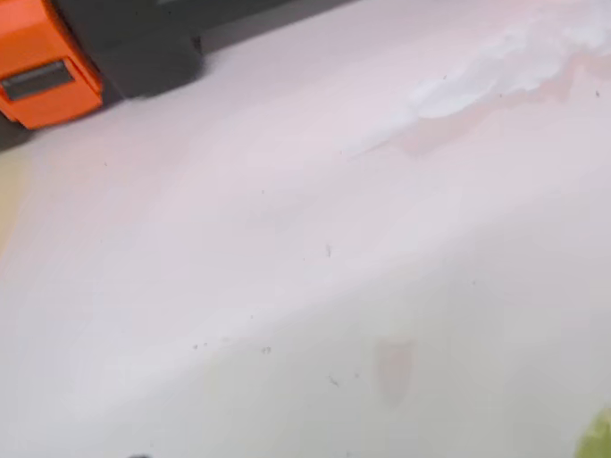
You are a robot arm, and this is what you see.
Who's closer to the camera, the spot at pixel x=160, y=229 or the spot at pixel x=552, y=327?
The spot at pixel x=552, y=327.
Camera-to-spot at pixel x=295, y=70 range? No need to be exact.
11 in.
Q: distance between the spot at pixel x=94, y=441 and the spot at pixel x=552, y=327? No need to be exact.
6 in.
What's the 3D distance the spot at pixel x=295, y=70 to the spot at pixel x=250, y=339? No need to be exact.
5 in.
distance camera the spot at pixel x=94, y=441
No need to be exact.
8 in.
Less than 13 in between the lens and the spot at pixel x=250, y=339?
Yes.
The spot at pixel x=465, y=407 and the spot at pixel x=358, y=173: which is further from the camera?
The spot at pixel x=358, y=173.
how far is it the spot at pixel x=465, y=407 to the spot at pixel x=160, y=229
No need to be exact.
5 in.
